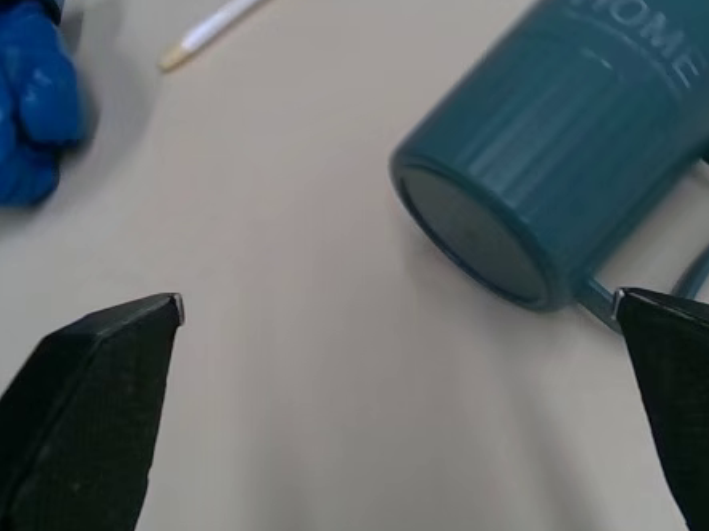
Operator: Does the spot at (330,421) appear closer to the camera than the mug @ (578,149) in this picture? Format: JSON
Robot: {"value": false}
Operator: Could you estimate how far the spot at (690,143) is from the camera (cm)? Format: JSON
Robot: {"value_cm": 18.2}
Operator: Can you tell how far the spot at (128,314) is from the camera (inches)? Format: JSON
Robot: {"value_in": 3.4}
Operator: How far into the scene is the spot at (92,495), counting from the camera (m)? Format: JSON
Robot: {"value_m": 0.069}
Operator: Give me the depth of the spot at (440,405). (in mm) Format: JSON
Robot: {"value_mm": 210}
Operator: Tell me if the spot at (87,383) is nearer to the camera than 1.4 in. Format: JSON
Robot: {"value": false}
